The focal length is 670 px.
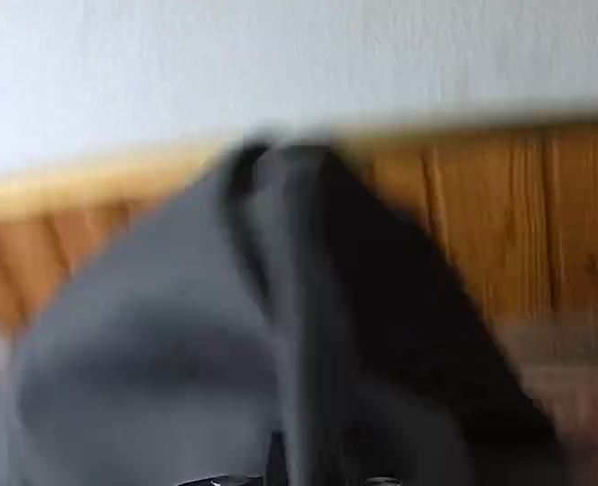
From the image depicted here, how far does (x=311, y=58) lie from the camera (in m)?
0.475

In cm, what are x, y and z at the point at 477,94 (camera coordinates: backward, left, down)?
(-45.5, -12.4, -10.5)

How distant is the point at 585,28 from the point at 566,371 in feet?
0.845

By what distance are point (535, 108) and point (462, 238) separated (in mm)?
113

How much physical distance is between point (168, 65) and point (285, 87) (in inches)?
3.74

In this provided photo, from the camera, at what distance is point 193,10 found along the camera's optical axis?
1.576 feet

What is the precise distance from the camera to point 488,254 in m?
0.497

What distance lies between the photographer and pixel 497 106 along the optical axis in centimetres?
45.4

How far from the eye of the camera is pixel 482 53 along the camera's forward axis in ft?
1.449

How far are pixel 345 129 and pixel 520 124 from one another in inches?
4.97

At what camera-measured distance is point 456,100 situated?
0.461 metres

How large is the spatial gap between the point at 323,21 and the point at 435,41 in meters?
0.079

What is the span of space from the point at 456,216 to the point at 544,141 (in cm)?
8.7

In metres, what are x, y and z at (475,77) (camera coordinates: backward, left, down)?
(-0.450, -0.121, -0.117)

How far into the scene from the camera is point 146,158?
0.544 m

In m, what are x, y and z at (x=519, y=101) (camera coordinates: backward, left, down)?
(-0.448, -0.152, -0.101)

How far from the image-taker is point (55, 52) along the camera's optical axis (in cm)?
52.4

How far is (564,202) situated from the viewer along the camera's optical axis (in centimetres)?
46.3
